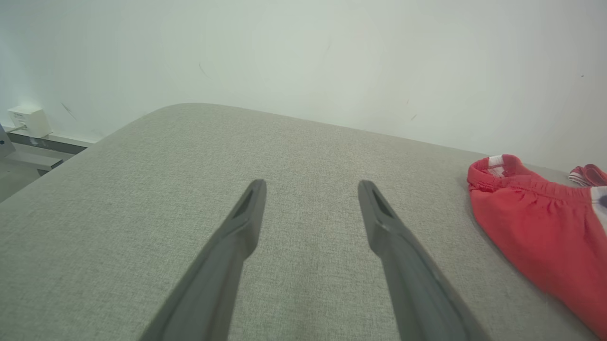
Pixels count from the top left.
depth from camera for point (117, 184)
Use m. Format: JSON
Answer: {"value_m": 0.246}
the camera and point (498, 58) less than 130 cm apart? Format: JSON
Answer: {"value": true}
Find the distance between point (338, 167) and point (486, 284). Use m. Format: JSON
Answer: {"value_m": 0.191}
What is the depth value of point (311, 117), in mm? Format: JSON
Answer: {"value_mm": 640}
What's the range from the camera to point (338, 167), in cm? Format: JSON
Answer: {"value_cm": 30.8}
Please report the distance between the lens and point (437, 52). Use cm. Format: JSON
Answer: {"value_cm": 53.7}
